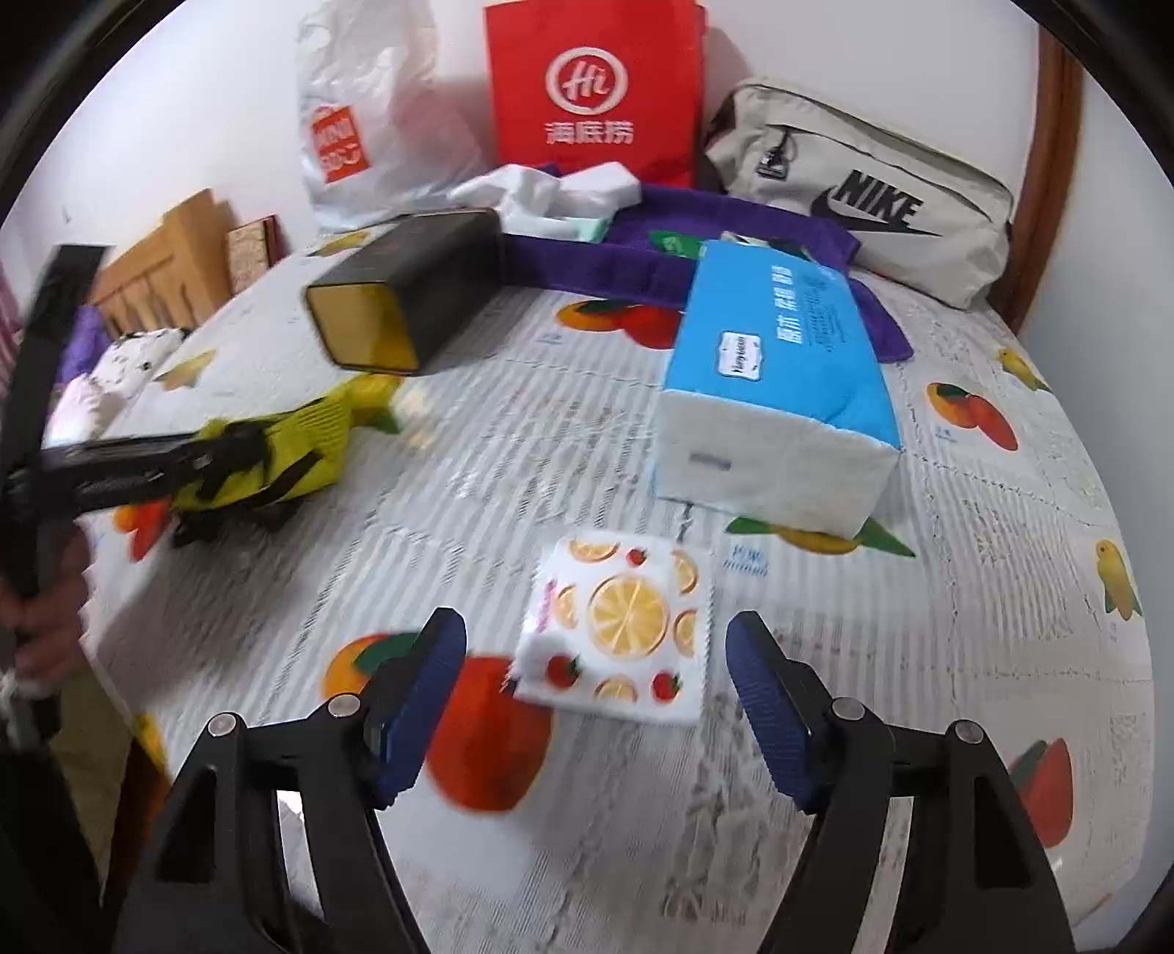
the depth move for the purple towel at [625, 269] to reach the small fruit-print tissue packet, relative to the camera, is closer
To reach the purple towel at [625, 269], the grey Nike pouch would have to move horizontally in the image, toward the left.
The grey Nike pouch, compared to the small fruit-print tissue packet, appears on the right side in the image.
